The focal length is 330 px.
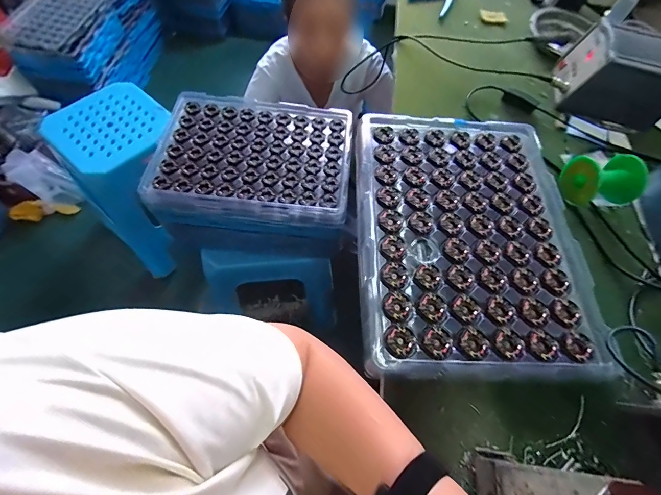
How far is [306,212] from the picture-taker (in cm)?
60.3

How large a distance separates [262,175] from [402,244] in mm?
333

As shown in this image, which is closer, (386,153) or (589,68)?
(386,153)

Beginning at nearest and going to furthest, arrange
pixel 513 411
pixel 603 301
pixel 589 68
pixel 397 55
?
pixel 513 411
pixel 603 301
pixel 589 68
pixel 397 55

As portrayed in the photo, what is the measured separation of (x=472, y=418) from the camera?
13.76 inches

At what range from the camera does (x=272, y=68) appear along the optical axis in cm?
89.4

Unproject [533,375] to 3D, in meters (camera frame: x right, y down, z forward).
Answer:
(0.215, 0.136, 0.349)

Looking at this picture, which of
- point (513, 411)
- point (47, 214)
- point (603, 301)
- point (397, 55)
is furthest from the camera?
point (47, 214)

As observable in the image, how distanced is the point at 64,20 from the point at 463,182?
5.453 ft

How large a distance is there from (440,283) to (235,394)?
0.269m

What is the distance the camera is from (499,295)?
387 mm

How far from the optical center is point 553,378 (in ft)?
1.147

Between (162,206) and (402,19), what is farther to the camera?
(402,19)

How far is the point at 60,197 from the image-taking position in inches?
52.06

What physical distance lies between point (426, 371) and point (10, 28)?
1.947 metres

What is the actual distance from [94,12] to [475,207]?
5.694 feet

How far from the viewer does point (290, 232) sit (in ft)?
2.169

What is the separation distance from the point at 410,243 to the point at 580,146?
38.1 centimetres

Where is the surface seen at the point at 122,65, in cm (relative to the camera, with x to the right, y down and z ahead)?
(-94.4, -82.8, 150.1)

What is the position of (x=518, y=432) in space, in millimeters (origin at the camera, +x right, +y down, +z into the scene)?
(196, 193, 344)

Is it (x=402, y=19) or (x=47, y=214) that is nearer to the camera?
(x=402, y=19)

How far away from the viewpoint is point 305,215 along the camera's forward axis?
0.608 metres

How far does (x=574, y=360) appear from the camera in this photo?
0.356 meters
